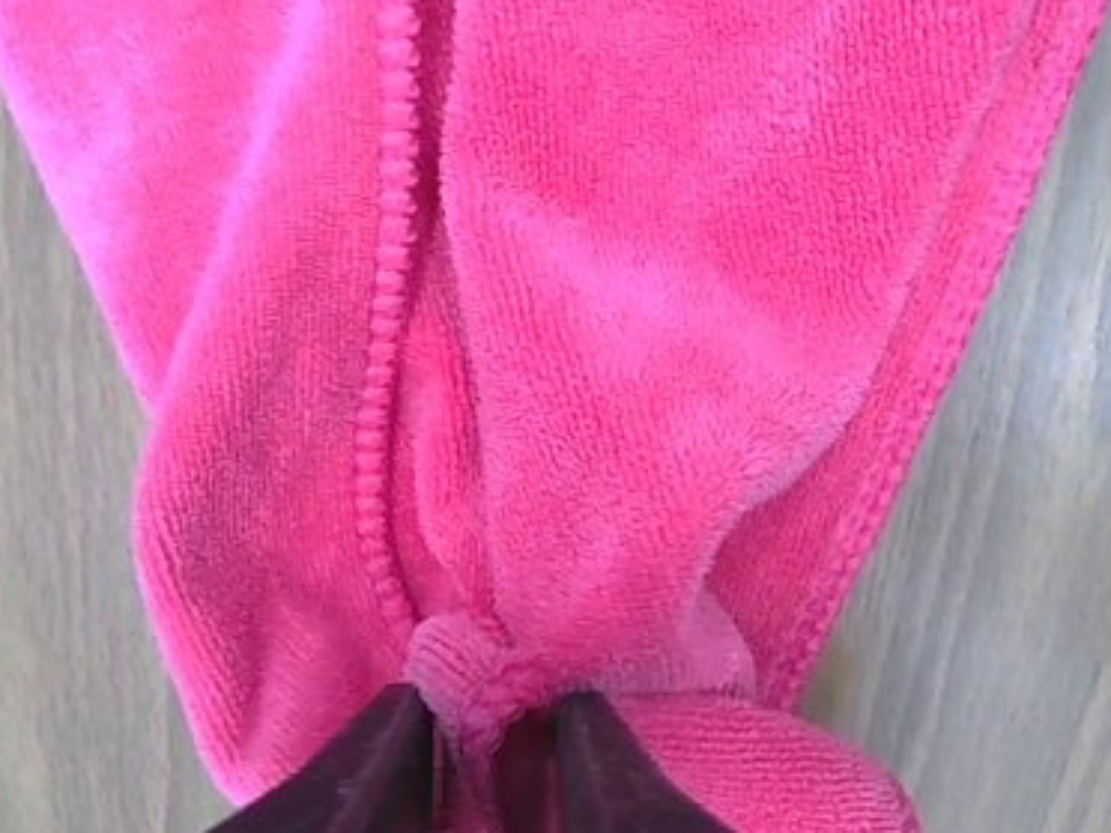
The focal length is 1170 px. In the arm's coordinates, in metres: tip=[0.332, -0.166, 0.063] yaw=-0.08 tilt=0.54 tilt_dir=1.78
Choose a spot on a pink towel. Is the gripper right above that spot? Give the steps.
Pink towel: at (539, 207)
Where the gripper would land: (500, 688)
Offset right in the picture: about 0.001 m
Offset up in the picture: about 0.058 m
Picture right, in the arm's axes = (cos(yaw), sin(yaw)) = (cos(-0.08), sin(-0.08)) = (0.997, -0.080)
Picture up, in the arm's axes = (-sin(yaw), cos(yaw)) = (0.080, 0.997)
Move = offset right * picture right + offset up * picture up = 0.001 * (0.997, -0.080) + 0.058 * (0.080, 0.997) = (0.006, 0.058) m
Goal = tip + move = (0.332, -0.166) + (0.006, 0.058) = (0.338, -0.108) m
Distance to move = sqrt(0.006^2 + 0.058^2) = 0.058 m
Lined up (within 0.02 m)? 0.058 >= 0.02, so no
